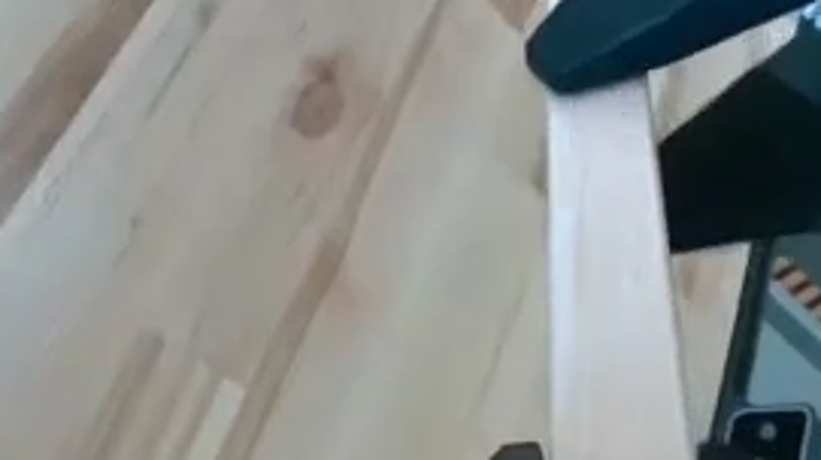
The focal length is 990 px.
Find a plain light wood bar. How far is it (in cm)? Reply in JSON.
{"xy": [598, 292], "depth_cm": 11.4}
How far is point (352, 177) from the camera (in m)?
0.365
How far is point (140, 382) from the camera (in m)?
0.298
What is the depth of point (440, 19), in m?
0.411
